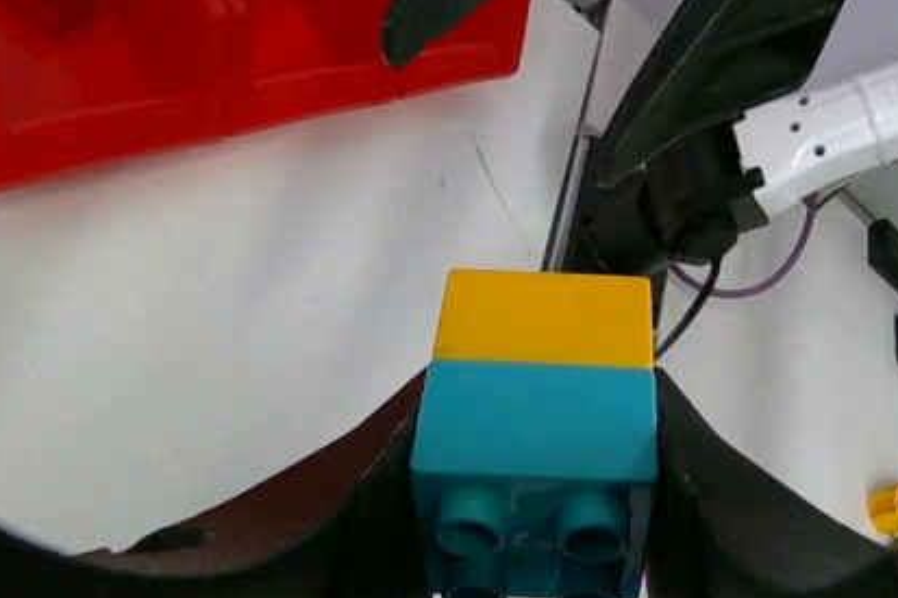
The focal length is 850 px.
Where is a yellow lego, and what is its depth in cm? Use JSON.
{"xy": [501, 316], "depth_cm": 12.4}
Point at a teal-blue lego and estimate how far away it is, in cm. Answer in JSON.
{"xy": [533, 457], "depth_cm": 10.7}
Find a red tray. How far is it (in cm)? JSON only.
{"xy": [185, 51], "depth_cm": 42.3}
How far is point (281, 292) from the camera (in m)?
0.461
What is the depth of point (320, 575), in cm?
6.9
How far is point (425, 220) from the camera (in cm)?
55.0
